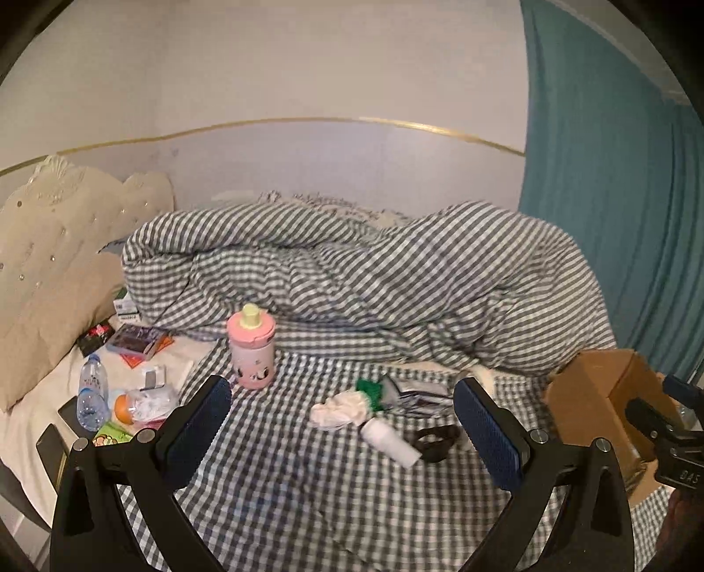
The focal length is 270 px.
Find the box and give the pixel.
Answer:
(593, 396)

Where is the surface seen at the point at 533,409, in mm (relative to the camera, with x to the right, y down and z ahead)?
(381, 215, 411)

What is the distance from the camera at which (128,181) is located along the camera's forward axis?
3.208 ft

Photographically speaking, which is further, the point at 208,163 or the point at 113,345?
the point at 208,163

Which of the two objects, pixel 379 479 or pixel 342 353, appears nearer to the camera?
pixel 379 479

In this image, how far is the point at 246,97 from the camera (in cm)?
104.5

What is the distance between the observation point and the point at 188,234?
47.9 centimetres

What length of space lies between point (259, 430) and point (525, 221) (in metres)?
0.657

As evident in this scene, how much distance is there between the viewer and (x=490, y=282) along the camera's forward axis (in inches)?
18.00

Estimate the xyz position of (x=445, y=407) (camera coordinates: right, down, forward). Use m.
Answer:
(0.184, 0.187, 0.429)

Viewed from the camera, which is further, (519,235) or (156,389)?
(519,235)

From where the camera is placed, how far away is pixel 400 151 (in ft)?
3.627

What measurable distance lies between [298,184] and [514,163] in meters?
1.098

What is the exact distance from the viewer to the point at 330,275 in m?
0.519

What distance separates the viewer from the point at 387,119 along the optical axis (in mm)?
1039

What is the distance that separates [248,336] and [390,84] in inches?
49.07

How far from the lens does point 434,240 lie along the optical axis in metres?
0.449

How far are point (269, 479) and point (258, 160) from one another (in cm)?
135.4

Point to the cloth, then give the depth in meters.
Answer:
[336, 411], 0.405 meters
